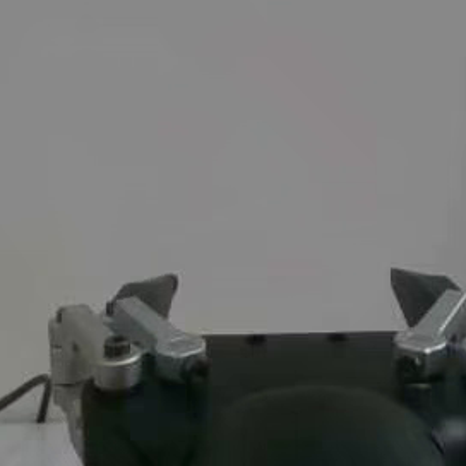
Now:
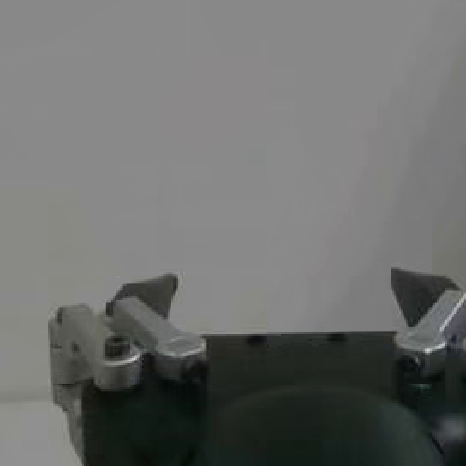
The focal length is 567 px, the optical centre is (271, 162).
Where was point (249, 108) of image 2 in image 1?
[347, 143]
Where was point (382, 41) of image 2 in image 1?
out of view
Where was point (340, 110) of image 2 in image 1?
[437, 145]
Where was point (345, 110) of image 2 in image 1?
[442, 145]
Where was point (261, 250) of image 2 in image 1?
[356, 284]
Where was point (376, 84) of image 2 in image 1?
out of view
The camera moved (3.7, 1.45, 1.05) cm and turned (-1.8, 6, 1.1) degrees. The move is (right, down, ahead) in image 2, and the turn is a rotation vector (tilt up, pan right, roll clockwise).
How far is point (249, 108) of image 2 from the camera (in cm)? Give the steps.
Match in image 1: (347, 143)
Lens distortion: small
Corrected for the turn = (347, 143) rotated by (1.8, -6, -1.1) degrees = (287, 124)
Shift in x = 287 − 249 = 38 px
Pixels from centre = 287 − 271 = 16 px
Depth = (focal length × move right − pixels from centre × move ahead) / shift = (567 × 3.7 − 16 × 1.05) / 38 = (2097.9 − 16.8) / 38 = 2081.1 / 38 = 54.8 cm
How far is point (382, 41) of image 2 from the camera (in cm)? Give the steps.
Match in image 1: out of view, so can't triangulate
Depth by eye ≈ 58.6 cm
